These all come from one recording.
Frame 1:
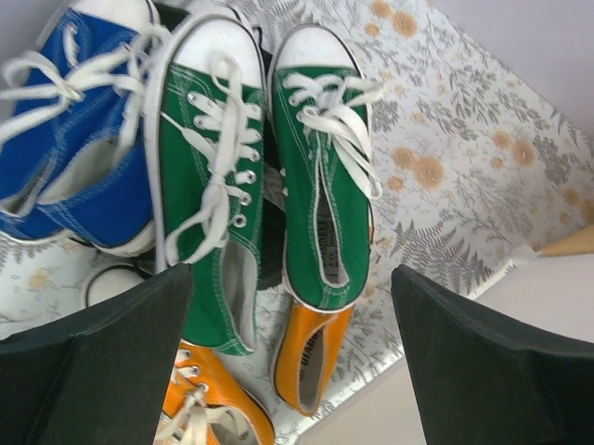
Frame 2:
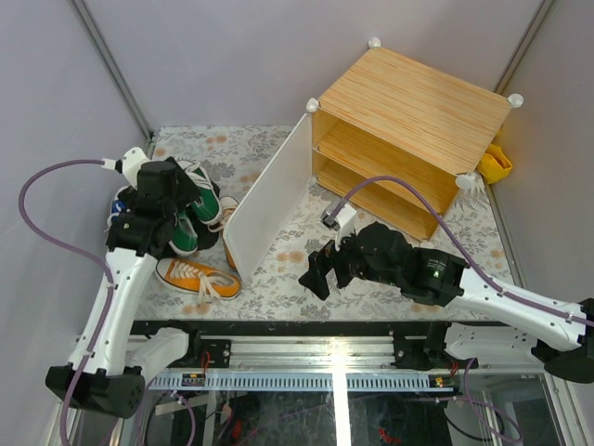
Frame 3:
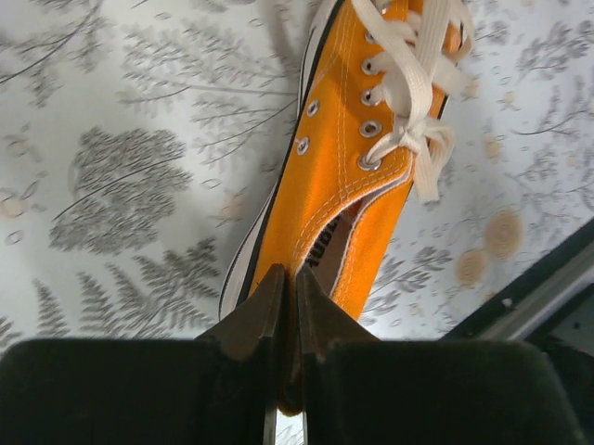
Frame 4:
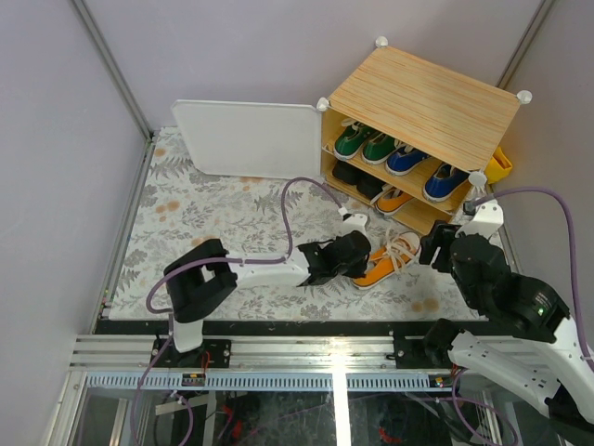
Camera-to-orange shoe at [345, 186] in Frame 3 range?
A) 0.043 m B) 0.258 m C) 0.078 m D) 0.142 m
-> D
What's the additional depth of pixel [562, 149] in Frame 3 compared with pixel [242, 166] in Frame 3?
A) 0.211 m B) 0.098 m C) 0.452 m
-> B
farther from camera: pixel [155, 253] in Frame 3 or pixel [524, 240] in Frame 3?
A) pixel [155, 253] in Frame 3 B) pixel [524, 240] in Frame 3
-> B
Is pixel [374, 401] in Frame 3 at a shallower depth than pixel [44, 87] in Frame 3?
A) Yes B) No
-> A
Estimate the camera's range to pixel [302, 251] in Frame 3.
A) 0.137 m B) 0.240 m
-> A
